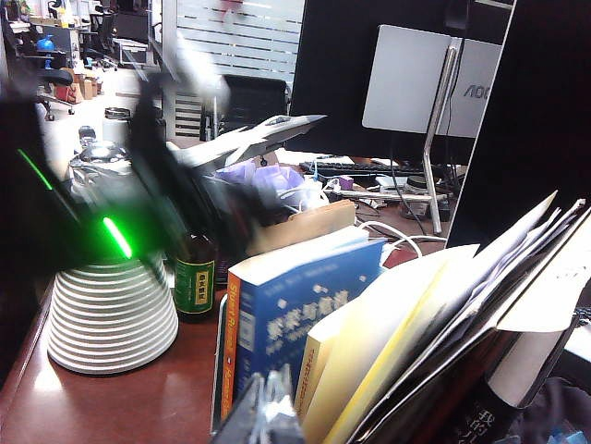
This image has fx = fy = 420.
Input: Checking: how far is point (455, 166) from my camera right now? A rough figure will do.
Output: Point (455, 166) sits about 128 cm away.
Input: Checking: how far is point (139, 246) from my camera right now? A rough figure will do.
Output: Point (139, 246) sits about 24 cm away.
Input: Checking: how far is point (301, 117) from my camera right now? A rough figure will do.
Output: Point (301, 117) sits about 72 cm away.
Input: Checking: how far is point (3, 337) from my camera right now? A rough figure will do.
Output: Point (3, 337) sits about 54 cm away.
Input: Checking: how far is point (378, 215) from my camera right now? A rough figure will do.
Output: Point (378, 215) sits about 115 cm away.
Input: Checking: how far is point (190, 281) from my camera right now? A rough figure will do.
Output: Point (190, 281) sits about 61 cm away.
